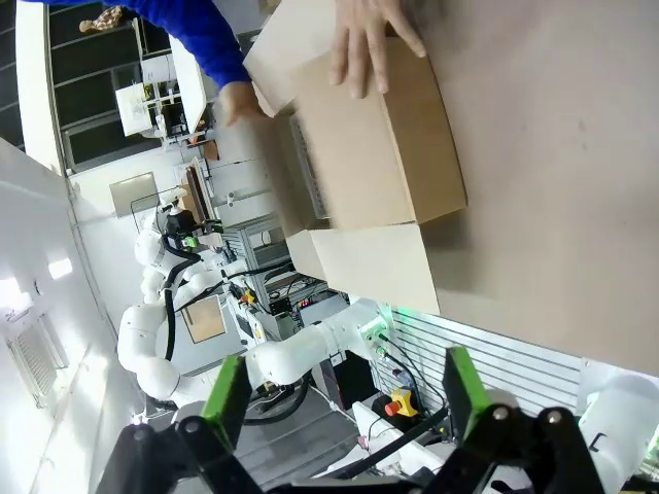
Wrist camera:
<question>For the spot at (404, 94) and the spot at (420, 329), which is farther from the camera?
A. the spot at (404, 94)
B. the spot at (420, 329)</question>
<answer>B</answer>
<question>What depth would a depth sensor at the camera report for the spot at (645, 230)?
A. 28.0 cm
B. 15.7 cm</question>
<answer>A</answer>
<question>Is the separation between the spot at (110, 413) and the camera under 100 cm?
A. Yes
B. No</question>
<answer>B</answer>
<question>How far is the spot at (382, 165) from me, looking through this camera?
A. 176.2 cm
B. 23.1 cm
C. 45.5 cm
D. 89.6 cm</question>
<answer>C</answer>
